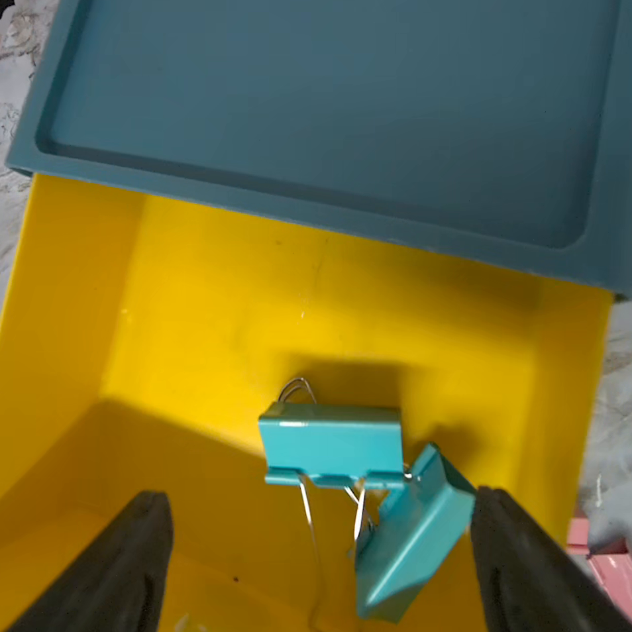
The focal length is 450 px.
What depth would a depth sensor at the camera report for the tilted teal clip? 14.1 centimeters from the camera.
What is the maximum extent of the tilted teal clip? Roughly 5.5 centimeters.
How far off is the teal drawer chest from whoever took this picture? Around 12.6 centimeters.
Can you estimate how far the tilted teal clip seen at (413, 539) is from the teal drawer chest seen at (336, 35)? It's about 14.5 centimeters.
